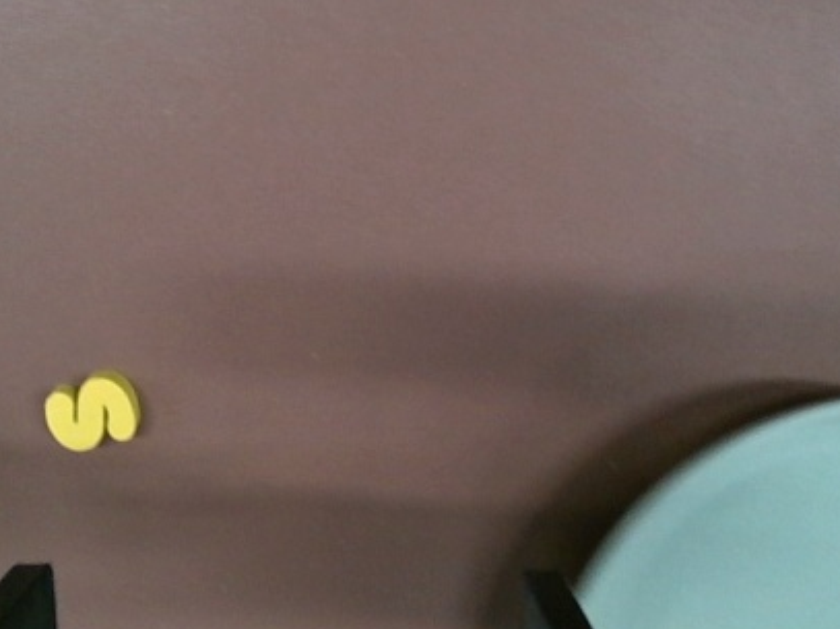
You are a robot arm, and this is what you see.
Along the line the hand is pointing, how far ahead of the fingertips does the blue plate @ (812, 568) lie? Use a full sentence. Ignoring sideways offset, the blue plate @ (812, 568) is ahead of the fingertips along the tool axis by 0.088m.
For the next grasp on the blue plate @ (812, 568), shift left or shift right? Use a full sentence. The blue plate @ (812, 568) is positioned to the gripper's right.
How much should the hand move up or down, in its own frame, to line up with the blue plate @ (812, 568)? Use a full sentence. The up/down offset of the blue plate @ (812, 568) from the tool axis, in the gripper's frame, is 0.039m down.
